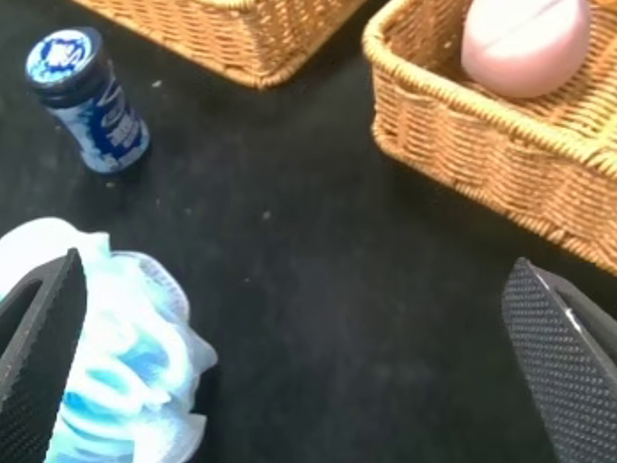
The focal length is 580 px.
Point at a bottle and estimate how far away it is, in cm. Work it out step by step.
Location: (87, 102)
Edge pixels: (57, 116), (121, 84)
Size in the image = √((121 − 57)² + (116 − 84)²) = 72 px
Real size ≈ 4.3 cm
Depth = focal length × real size ÷ size in the image = 580 × 4.3 ÷ 72 = 34.6 cm
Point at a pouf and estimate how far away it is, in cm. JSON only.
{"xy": [105, 396], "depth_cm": 21.7}
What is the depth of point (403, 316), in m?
0.290
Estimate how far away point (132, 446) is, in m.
0.224
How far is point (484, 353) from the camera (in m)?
0.271
